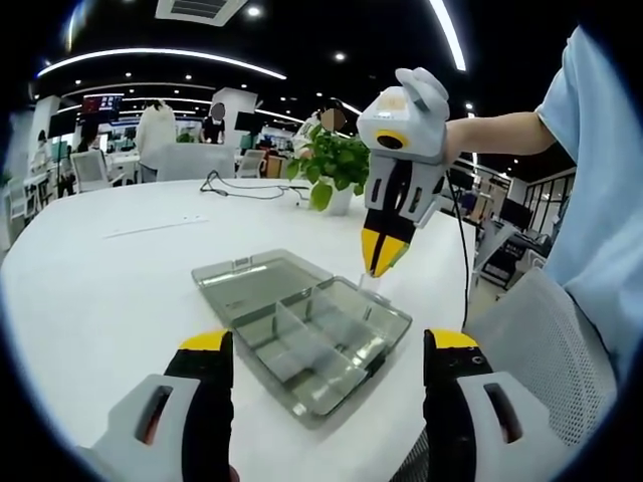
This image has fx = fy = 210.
What's the depth of point column 453, row 286 in this frame? 41.5 centimetres, roughly.
Quick one: point column 260, row 297 nearer the lens than point column 494, row 265? Yes or no? Yes.
How far into the scene is point column 200, row 193, counting from the camera? Looks like 69.6 centimetres.
I'm trying to figure out if point column 318, row 151 or point column 160, row 174 is closer to the camera. Which? Pretty sure it's point column 318, row 151.
Give me the range from the camera to point column 393, row 96. Depth: 13.9 centimetres.
How far apart are point column 494, row 265 and point column 160, row 174 in real space, point to point? roughly 354.1 centimetres
